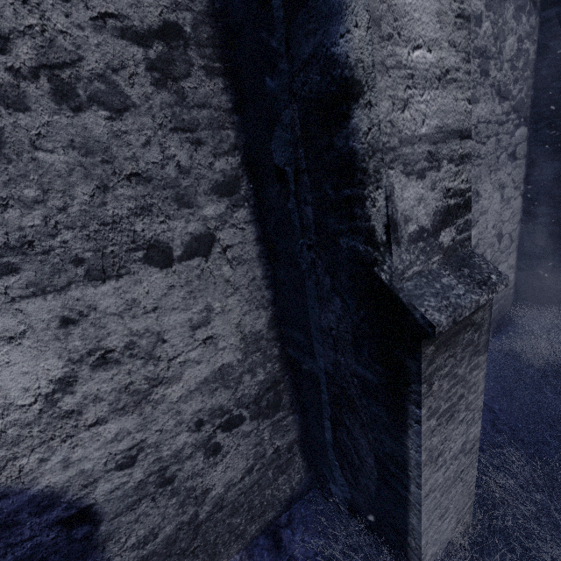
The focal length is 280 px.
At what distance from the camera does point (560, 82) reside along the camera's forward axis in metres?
3.47

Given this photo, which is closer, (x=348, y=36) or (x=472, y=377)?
(x=348, y=36)

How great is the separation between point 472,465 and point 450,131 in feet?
6.47

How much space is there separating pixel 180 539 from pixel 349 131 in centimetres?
288

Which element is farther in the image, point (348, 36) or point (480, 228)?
point (480, 228)

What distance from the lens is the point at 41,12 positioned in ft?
4.01

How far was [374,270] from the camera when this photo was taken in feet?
4.02

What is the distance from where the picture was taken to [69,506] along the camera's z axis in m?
1.65

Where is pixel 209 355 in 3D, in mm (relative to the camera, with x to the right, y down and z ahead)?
(-488, 518, 1940)

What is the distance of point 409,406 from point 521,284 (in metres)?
4.57

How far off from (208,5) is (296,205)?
121 centimetres

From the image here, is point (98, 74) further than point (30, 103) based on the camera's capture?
Yes

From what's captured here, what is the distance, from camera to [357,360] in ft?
5.07

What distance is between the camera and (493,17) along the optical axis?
2.93m

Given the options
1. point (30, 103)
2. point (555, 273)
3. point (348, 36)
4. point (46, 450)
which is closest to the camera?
point (348, 36)

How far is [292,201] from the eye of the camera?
5.19 feet

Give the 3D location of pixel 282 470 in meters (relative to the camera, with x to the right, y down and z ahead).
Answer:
(0.02, 1.70, 2.52)

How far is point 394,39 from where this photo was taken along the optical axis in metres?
0.97

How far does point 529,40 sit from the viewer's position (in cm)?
339

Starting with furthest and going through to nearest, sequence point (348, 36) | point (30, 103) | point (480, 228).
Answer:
point (480, 228), point (30, 103), point (348, 36)

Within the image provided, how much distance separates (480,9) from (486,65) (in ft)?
1.63

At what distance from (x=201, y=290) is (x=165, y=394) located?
0.71m

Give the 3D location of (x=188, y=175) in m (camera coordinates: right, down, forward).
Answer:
(-0.54, -0.62, 1.66)
